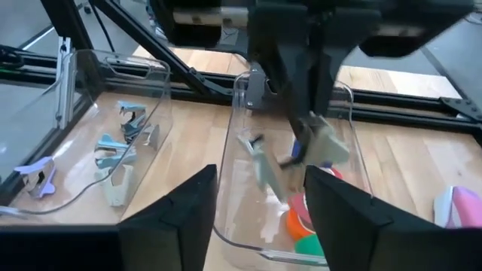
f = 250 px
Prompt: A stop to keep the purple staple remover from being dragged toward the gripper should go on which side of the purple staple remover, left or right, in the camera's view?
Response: right

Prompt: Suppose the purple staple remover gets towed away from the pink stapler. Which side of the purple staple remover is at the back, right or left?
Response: right

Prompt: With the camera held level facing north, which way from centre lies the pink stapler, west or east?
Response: east

